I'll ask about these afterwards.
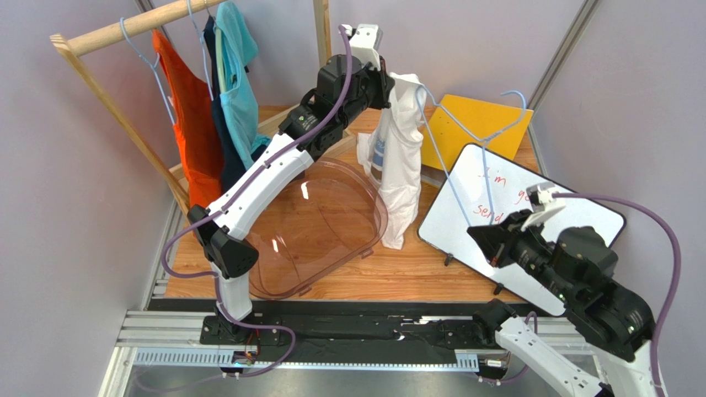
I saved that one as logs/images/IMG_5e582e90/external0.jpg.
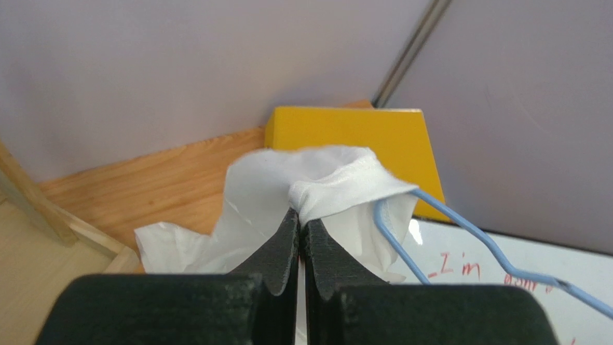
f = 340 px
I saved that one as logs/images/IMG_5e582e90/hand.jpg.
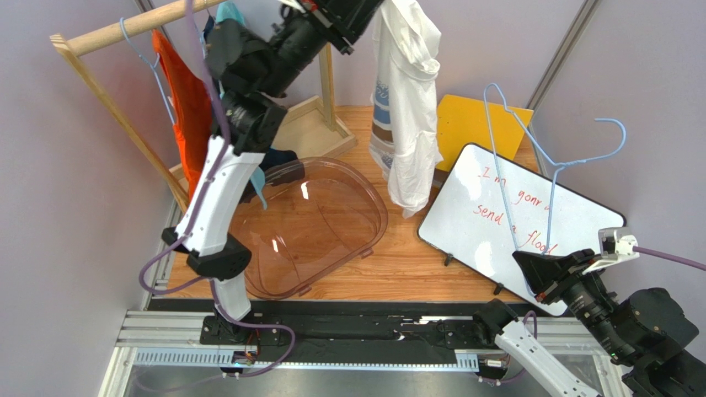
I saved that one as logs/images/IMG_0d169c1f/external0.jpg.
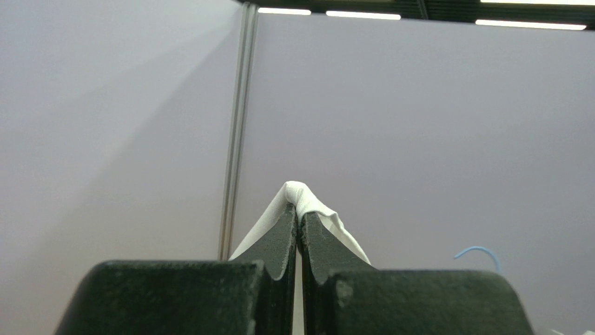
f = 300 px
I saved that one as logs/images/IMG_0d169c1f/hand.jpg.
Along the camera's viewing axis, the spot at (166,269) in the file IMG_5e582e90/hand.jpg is 19.5 inches out.
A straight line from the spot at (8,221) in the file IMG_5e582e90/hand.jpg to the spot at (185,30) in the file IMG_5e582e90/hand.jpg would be 15.1 inches long.
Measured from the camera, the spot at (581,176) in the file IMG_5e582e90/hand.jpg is 21.4 inches away.
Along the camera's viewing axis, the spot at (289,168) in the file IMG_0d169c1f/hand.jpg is 32.1 inches out.
